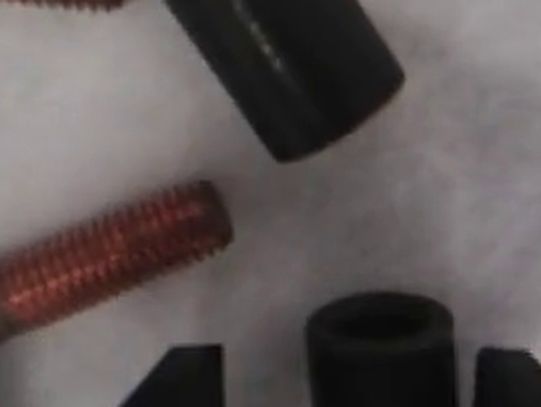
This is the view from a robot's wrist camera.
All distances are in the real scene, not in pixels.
how far away is the spot at pixel <471, 13> from the spot at pixel <203, 209>
A rough figure will do. Answer in a sentence. Answer: distance from the spot at pixel <203, 209> to the spot at pixel <471, 13> is roughly 4 centimeters
Determine whether the loose copper-coloured threaded bolt located at <1, 307> is located at a distance greater than 5 centimeters from the camera. Reply YES or NO. Answer: YES
How far apart are the spot at pixel <211, 45> and the loose copper-coloured threaded bolt located at <1, 307> in real space, point to point? A rough figure will do. Answer in a sentence. Answer: Taking depth into account, the spot at pixel <211, 45> and the loose copper-coloured threaded bolt located at <1, 307> are 4 centimeters apart.
